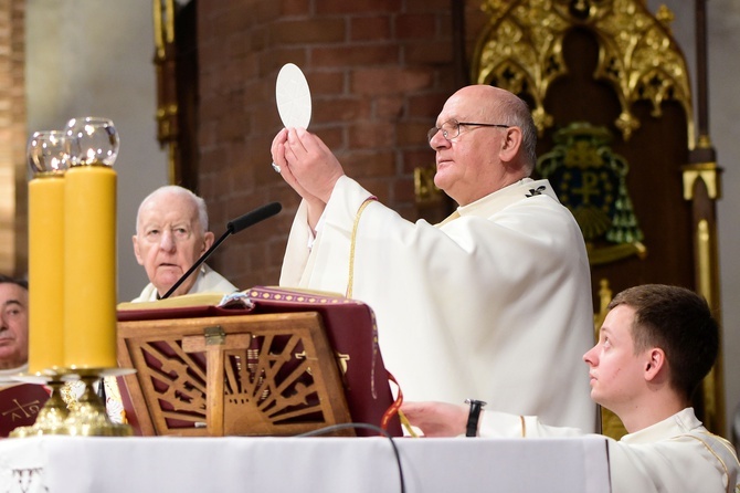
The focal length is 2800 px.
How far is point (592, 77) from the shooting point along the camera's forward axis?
40.3 feet

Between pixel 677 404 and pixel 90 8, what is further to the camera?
pixel 90 8

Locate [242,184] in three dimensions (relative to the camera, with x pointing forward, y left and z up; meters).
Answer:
(12.58, 0.57, 0.28)

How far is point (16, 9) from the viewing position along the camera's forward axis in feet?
45.6

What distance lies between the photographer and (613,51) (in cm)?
1219

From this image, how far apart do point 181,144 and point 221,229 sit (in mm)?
808

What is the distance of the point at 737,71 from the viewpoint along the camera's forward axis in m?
13.4

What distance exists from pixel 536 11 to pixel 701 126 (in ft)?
2.86

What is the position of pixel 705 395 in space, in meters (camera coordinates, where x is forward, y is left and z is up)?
(11.95, -1.43, -0.63)

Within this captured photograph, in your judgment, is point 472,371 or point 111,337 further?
point 472,371

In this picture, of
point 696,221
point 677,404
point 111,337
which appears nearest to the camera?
point 111,337

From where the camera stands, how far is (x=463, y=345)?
6.75 m

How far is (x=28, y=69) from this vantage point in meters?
13.9

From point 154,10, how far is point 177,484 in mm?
10116

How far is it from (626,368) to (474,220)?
1061 mm

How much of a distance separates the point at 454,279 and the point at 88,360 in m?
2.95

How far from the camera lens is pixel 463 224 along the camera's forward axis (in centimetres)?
693

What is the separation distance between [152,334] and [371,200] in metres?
2.44

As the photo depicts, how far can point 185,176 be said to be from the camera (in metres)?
13.5

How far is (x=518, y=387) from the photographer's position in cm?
677

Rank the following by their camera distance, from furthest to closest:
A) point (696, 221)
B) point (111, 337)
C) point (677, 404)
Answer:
1. point (696, 221)
2. point (677, 404)
3. point (111, 337)

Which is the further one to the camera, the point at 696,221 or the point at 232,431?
the point at 696,221

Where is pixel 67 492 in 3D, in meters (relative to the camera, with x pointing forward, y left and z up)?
(3.65, 0.39, -0.32)
